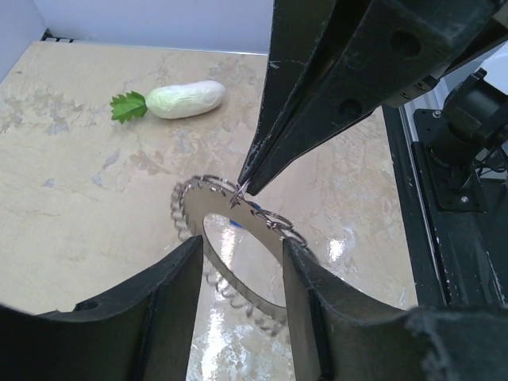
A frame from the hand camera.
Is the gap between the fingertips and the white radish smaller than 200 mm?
no
